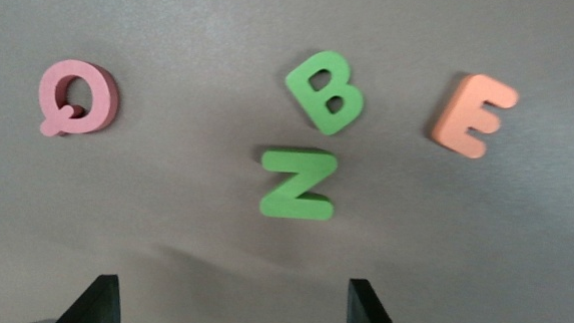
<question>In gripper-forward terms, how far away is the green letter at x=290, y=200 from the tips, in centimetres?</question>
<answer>0.8 centimetres</answer>
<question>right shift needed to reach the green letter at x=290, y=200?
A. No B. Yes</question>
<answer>B.</answer>
